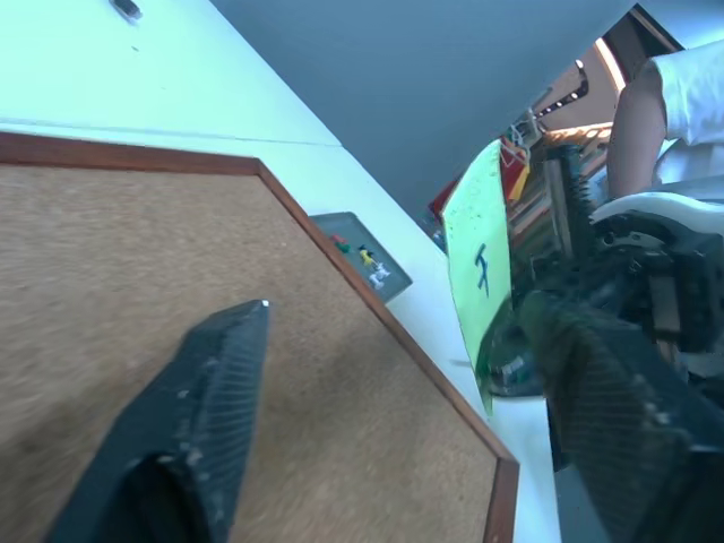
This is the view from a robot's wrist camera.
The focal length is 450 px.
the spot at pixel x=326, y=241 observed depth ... 33 cm
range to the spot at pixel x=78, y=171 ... 20 cm
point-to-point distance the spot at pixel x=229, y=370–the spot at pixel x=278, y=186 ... 28 cm
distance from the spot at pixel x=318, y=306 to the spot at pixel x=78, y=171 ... 14 cm
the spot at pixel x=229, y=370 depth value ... 7 cm
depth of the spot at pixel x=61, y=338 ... 14 cm
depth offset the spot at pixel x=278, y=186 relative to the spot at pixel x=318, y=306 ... 7 cm
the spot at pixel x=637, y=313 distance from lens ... 15 cm
